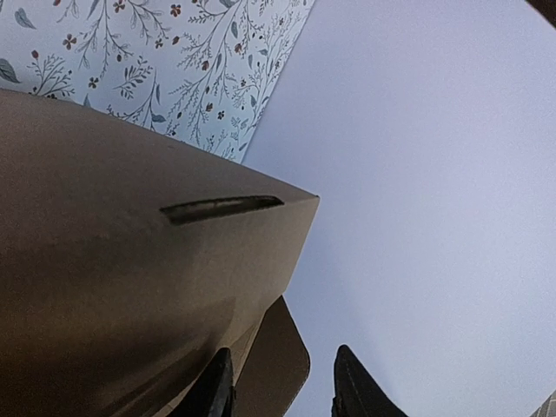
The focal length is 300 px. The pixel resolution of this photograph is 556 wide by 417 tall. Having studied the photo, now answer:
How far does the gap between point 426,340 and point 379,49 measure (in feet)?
1.98

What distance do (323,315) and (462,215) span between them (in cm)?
35.0

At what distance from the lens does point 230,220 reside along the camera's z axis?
8.1 centimetres

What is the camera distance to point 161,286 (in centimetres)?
5.9

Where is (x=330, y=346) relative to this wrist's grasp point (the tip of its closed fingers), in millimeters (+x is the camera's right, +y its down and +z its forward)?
(113, 257, 509)

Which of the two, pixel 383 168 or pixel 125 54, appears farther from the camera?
pixel 383 168

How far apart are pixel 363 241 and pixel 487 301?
299 mm

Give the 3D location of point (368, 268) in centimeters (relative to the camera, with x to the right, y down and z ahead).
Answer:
(17.7, 12.3, 55.9)

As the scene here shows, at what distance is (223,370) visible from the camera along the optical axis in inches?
3.06

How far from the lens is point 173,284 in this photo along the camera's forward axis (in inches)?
2.48

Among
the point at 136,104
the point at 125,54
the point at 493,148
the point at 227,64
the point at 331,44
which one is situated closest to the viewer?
the point at 125,54

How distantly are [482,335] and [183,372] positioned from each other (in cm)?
65.1

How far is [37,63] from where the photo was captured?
179 millimetres

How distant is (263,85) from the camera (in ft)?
1.79

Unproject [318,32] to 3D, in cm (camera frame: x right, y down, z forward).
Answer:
(8.2, -36.4, 54.3)

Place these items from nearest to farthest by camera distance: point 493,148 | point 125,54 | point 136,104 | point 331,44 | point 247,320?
point 247,320 → point 125,54 → point 136,104 → point 493,148 → point 331,44

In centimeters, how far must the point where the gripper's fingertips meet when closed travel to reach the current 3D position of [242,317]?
2.9

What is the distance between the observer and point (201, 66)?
0.38 m

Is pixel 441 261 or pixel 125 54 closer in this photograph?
pixel 125 54

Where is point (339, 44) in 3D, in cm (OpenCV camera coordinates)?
(12.2, -32.9, 53.2)

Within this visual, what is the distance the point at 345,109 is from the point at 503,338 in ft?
1.96

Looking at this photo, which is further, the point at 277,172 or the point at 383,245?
the point at 277,172

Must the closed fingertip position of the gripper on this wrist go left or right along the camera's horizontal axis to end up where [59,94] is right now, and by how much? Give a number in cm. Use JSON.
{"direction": "left", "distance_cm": 21.2}

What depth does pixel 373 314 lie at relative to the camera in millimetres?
564

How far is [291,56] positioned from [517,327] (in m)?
0.76

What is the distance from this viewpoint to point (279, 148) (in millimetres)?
599

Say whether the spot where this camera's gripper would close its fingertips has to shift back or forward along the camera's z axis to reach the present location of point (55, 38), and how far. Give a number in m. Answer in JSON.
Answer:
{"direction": "forward", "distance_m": 0.088}
